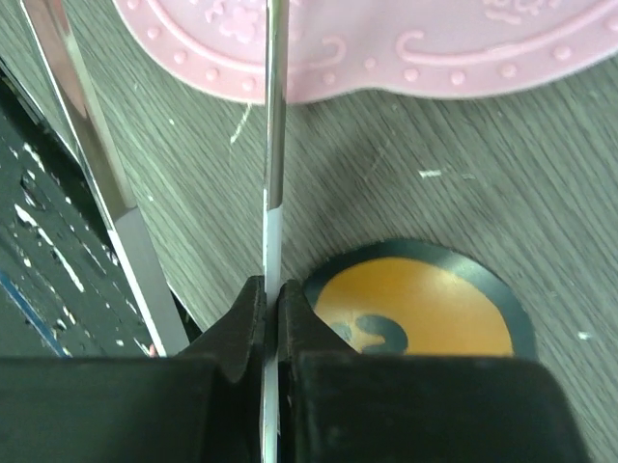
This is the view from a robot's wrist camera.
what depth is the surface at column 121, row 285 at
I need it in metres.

around 0.183 m

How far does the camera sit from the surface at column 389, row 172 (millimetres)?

around 150 mm

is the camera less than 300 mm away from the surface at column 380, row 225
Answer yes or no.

yes

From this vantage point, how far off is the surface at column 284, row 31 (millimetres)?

around 127 mm

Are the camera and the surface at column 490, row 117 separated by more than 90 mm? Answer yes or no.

yes

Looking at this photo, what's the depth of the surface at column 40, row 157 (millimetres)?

around 175 mm

